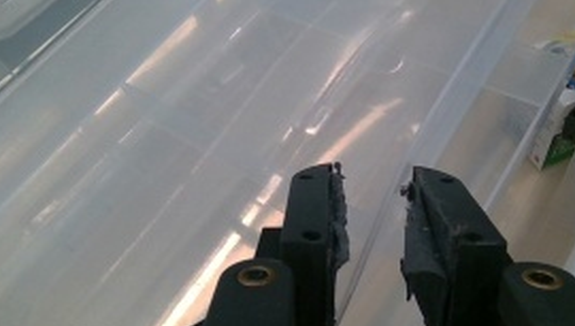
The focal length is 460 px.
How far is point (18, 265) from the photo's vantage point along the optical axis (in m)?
0.306

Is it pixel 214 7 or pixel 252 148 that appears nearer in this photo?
pixel 252 148

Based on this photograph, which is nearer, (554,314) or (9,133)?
(554,314)

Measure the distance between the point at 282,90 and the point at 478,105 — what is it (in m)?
0.139

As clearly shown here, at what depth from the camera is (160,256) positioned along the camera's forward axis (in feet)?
0.962

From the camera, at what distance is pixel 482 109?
0.298 metres

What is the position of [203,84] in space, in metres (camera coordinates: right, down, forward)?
(-0.062, -0.059, 0.362)

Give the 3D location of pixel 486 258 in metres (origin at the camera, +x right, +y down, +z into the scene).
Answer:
(0.033, 0.016, 0.073)

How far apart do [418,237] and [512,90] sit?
0.827 feet

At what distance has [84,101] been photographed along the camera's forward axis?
0.367m

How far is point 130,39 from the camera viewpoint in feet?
1.274

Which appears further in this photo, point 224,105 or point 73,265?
point 224,105

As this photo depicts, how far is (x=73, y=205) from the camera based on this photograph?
323 millimetres

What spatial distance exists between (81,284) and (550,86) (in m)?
0.326

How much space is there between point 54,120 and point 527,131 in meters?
0.330

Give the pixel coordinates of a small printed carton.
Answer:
(573, 101)

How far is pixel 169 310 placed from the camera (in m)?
0.273

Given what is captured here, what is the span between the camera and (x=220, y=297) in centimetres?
6.8
